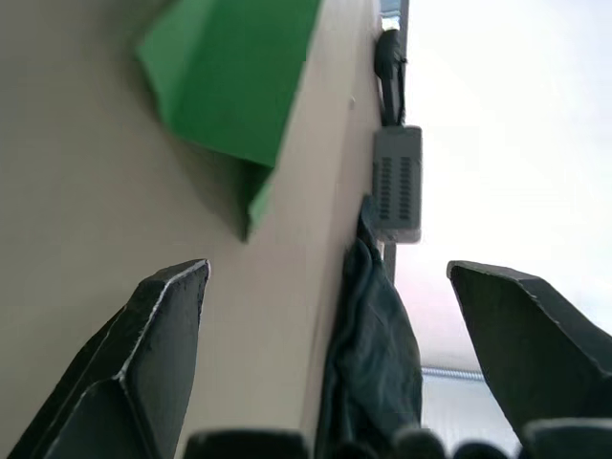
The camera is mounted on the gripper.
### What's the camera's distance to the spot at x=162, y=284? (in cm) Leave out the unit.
7.5

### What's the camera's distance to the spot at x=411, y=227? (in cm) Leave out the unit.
57.8

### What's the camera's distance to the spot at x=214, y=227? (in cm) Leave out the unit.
15.6

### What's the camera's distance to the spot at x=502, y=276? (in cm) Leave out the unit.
8.0

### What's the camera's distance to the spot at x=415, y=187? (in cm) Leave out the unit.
58.8

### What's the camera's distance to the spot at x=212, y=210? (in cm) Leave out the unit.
15.5

